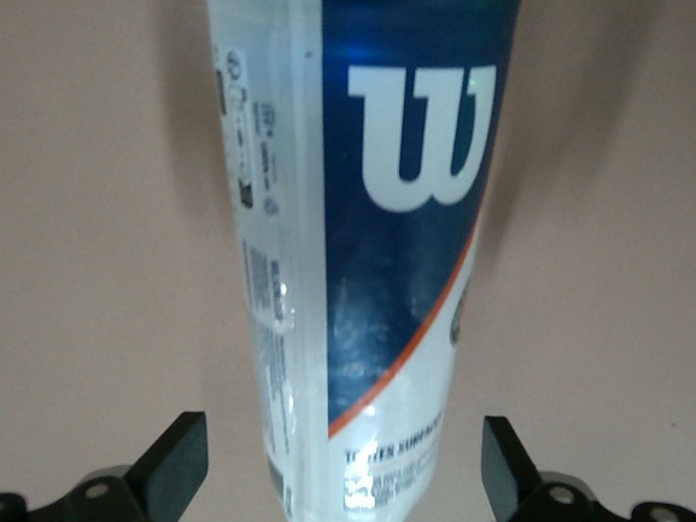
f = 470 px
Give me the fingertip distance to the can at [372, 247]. 8.6 cm.
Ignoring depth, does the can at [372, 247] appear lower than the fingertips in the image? No.
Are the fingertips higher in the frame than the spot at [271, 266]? No.
